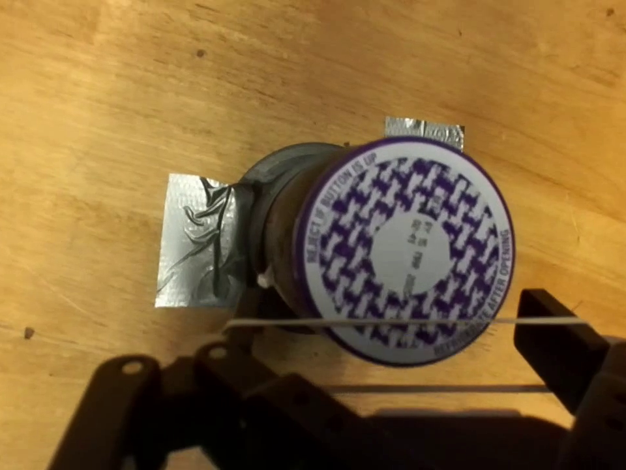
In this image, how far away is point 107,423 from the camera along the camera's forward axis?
0.286 feet

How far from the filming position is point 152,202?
25.2 centimetres

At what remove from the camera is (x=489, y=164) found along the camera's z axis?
288mm

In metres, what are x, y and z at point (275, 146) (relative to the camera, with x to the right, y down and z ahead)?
(-0.021, -0.049, 0.264)

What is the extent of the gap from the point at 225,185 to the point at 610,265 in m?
0.244

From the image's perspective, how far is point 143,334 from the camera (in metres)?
0.252

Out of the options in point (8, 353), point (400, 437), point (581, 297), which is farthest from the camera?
point (581, 297)

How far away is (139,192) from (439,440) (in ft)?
0.681

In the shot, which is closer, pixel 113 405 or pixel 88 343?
pixel 113 405

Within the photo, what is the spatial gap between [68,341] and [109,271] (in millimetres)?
41

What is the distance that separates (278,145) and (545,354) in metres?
0.171

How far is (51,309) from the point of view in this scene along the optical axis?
9.57 inches

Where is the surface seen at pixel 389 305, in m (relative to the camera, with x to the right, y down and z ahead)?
(0.021, 0.020, 0.135)

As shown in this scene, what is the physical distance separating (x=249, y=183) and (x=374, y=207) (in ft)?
0.454

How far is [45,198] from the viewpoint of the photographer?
0.792ft

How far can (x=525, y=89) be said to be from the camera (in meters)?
0.290

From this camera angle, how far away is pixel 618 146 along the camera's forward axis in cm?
30.4

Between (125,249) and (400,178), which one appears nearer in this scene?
(400,178)

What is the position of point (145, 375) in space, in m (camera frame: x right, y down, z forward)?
(-0.036, 0.030, 0.102)

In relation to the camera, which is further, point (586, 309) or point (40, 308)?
point (586, 309)

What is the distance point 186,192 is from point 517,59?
0.209 meters

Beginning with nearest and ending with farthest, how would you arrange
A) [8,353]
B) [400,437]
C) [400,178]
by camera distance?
1. [400,437]
2. [400,178]
3. [8,353]

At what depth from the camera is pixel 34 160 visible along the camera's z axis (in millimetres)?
240
